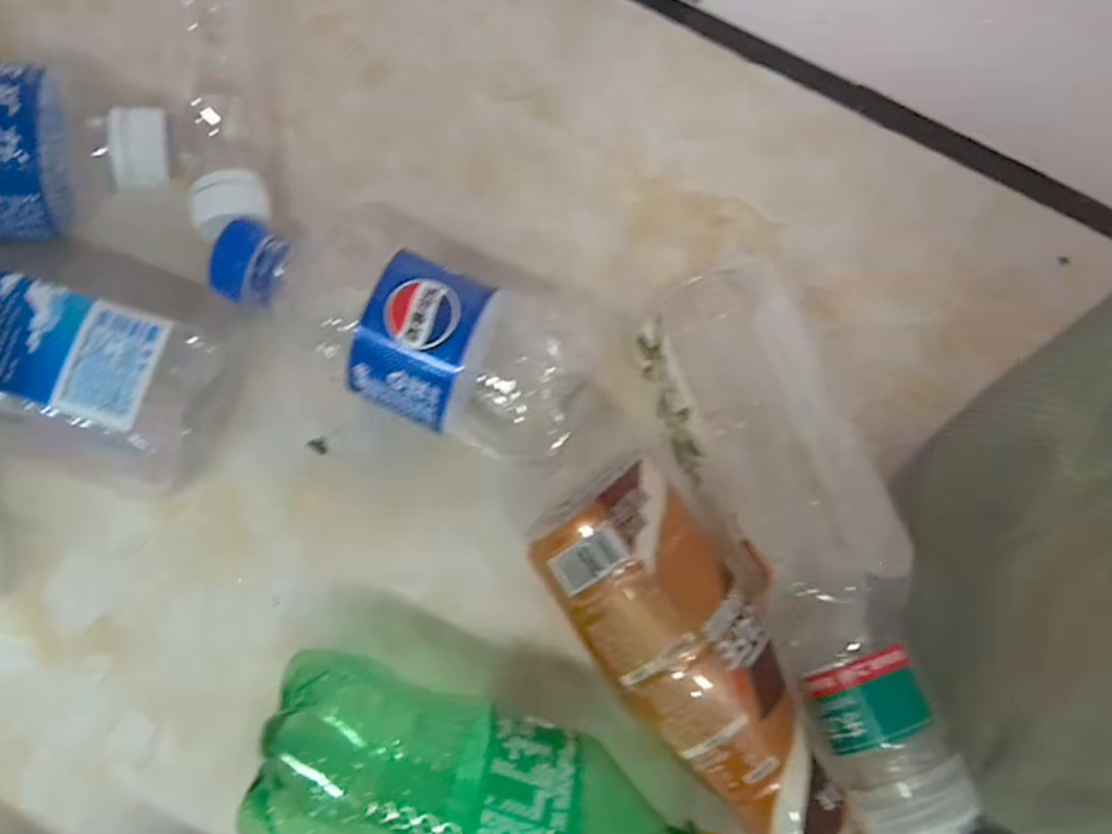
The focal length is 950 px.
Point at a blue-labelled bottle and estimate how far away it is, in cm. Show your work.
Location: (451, 337)
Edge pixels: (223, 231), (601, 410)
Span in pixels = sqrt((601 - 223)^2 + (410 - 231)^2) = 418 px
True span ≈ 16.5 cm
Distance from the camera = focal length * true span / span in pixels = 950 * 16.5 / 418 = 37.5 cm
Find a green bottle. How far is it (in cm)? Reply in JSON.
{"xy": [422, 792], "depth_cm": 28.8}
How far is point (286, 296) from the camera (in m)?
0.412
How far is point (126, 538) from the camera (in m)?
0.359
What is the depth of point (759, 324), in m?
0.387
